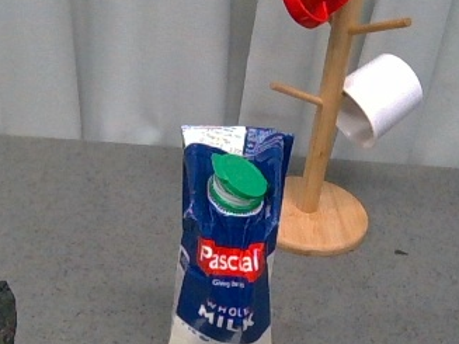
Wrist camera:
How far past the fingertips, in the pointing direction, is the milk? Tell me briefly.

0.157 meters.

